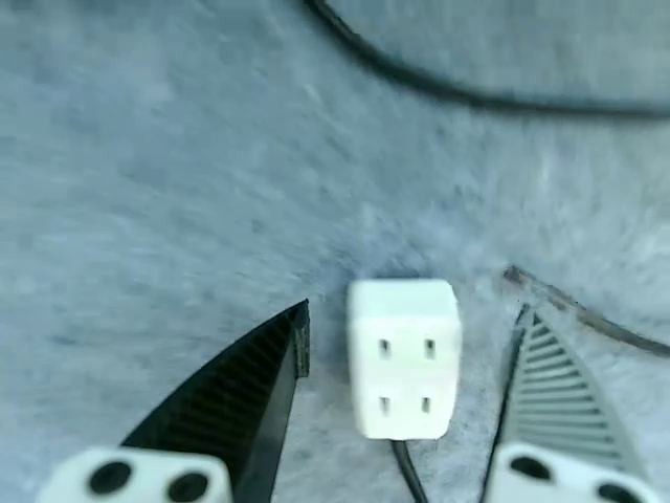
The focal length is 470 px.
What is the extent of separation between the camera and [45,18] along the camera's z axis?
115mm

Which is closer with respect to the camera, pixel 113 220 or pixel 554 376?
pixel 554 376

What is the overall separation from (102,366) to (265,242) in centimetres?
7.5

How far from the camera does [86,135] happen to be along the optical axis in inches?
5.02

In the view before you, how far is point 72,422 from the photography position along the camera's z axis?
0.173m

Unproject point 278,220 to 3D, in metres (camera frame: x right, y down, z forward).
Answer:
(-0.016, -0.009, 0.138)

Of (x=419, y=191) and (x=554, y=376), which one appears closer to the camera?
(x=554, y=376)

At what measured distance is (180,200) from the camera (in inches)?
5.33

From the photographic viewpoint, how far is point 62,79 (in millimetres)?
121

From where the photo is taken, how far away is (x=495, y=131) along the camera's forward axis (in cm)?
12.6

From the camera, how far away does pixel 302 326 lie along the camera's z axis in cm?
11.4

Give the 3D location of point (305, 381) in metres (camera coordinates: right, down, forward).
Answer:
(-0.010, 0.045, 0.164)

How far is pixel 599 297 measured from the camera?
0.147 m

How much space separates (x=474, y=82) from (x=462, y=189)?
28 millimetres

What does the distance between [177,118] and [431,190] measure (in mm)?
71

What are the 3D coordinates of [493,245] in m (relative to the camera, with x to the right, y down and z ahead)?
(0.047, -0.002, 0.140)

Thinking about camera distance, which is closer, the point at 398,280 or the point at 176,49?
the point at 176,49

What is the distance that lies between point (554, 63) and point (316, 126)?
0.061 m

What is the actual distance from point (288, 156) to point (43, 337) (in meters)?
0.103

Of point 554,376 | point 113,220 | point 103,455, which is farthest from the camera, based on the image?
point 113,220

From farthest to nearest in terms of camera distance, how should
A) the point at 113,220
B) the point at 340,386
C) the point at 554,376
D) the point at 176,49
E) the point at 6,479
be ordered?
the point at 6,479 → the point at 340,386 → the point at 113,220 → the point at 176,49 → the point at 554,376

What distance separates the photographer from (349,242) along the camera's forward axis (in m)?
0.141

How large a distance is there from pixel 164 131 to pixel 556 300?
126 millimetres
